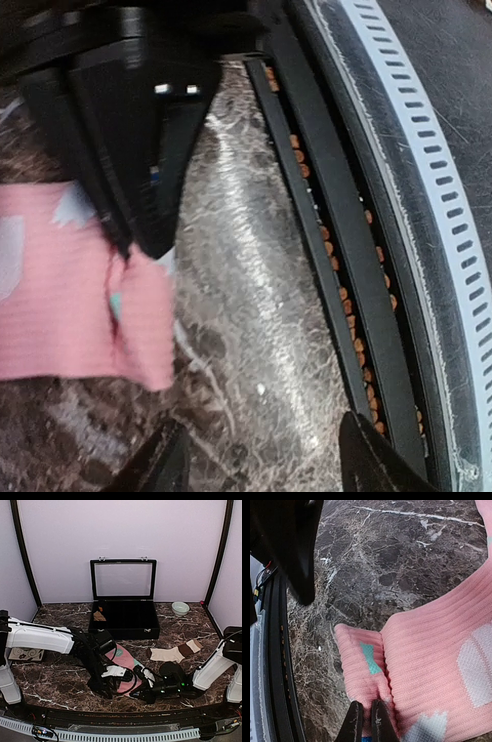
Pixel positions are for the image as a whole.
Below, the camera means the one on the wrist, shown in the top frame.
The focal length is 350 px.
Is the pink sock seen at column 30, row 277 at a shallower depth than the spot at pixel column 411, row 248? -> Yes
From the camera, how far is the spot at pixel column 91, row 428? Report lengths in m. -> 0.132 m
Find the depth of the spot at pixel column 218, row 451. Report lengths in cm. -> 14.4 cm
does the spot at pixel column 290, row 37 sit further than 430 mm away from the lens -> No
